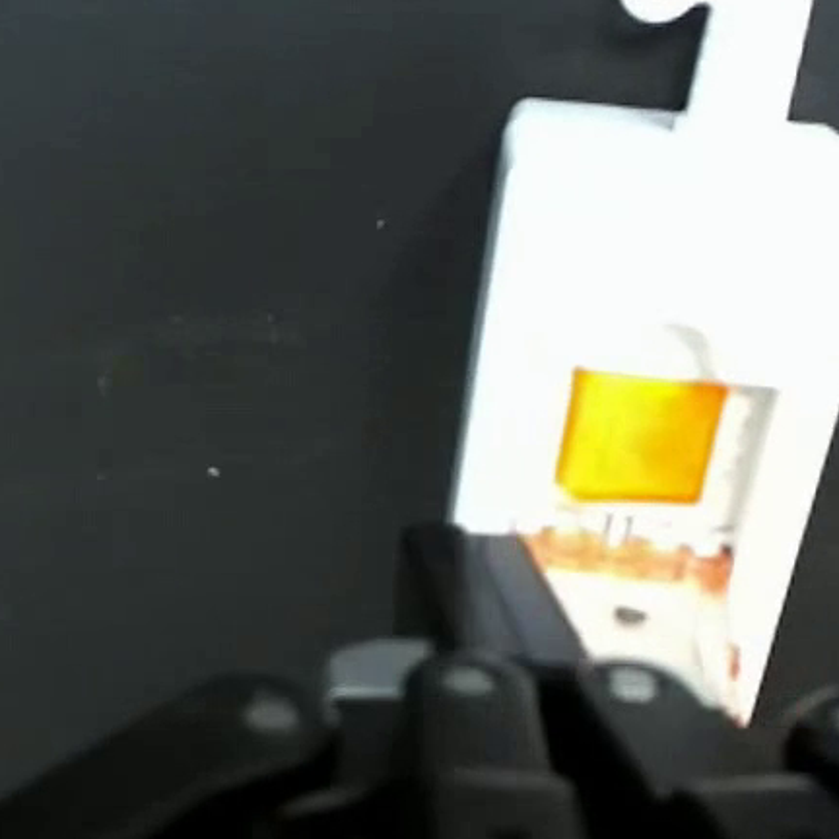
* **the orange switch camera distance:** 0.205 m
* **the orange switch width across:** 0.021 m
